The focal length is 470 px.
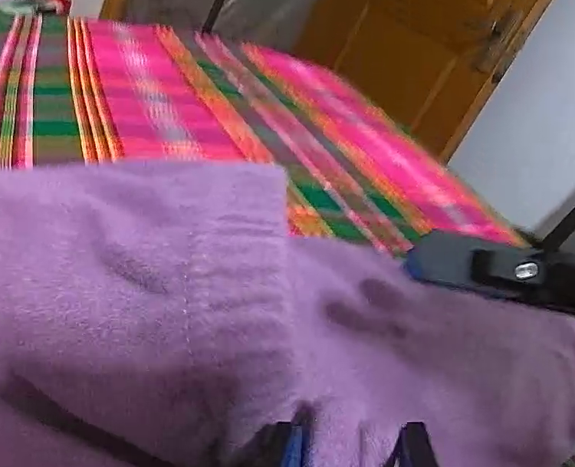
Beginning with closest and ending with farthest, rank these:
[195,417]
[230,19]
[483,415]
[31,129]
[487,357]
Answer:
[195,417] → [483,415] → [487,357] → [31,129] → [230,19]

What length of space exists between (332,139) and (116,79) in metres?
0.24

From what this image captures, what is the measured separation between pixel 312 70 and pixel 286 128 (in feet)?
1.09

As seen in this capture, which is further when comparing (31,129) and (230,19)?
(230,19)

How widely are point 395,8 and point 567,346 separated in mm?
1315

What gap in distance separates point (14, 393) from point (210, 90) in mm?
415

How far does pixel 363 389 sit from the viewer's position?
208 millimetres

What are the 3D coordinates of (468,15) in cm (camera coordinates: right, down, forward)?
(44.6, -59.4, 108.8)

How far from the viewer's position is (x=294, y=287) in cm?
24.6

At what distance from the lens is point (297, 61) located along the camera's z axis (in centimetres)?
77.8

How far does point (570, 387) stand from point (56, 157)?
39.9 cm

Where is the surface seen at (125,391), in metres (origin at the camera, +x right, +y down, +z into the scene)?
(-0.056, 0.051, 0.146)

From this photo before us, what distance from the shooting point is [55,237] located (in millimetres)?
184

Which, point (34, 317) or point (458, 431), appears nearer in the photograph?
point (34, 317)

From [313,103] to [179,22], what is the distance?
135.2 cm

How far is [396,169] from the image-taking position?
1.705 feet

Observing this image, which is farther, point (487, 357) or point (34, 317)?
point (487, 357)

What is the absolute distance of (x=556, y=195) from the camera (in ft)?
3.60

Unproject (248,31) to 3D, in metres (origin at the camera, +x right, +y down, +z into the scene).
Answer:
(-0.179, -0.836, 1.825)

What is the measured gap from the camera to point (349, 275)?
0.891 feet

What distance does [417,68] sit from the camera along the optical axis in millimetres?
1239

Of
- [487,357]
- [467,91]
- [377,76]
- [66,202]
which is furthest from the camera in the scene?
[377,76]

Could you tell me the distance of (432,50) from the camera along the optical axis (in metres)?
1.19
